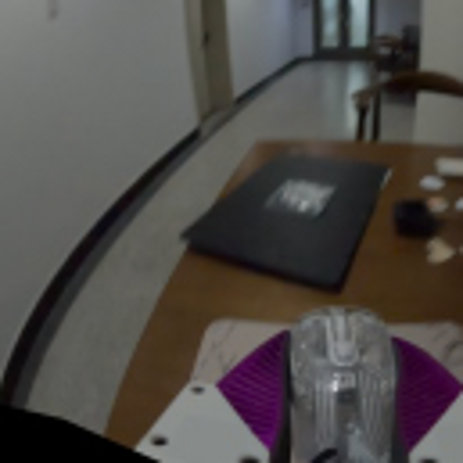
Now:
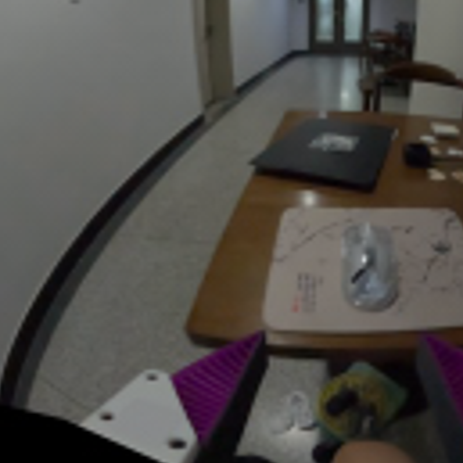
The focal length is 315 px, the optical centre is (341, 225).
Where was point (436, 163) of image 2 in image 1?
[439, 228]
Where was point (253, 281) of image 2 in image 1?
hidden
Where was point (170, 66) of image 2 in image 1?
[160, 78]
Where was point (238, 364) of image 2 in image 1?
on the gripper
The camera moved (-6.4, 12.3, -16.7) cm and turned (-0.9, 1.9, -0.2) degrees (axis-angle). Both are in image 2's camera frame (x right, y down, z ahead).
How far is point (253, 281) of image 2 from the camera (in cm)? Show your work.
Match in image 1: hidden, so can't triangulate
Estimated depth: about 35.1 cm
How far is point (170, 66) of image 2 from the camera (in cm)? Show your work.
Match in image 1: (160, 78)
Lens distortion: too large to triangulate
Estimated depth: about 205.2 cm
